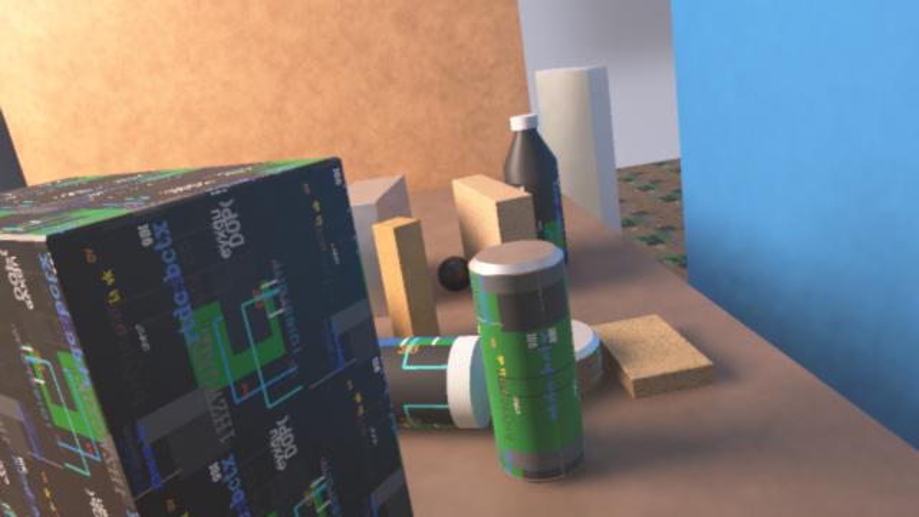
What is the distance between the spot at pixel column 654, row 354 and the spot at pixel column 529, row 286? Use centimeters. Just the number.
18.2

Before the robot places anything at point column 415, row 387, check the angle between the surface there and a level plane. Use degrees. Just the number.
68

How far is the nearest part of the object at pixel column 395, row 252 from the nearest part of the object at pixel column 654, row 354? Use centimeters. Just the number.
13.4

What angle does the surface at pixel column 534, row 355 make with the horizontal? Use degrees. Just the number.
90

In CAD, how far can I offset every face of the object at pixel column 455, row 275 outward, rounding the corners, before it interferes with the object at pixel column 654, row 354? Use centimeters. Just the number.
20.1

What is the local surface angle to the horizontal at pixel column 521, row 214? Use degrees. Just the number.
90

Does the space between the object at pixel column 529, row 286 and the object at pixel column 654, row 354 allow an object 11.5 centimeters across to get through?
No.

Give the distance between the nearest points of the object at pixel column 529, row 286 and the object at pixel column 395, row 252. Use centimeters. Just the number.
17.5

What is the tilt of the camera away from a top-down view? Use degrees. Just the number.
74

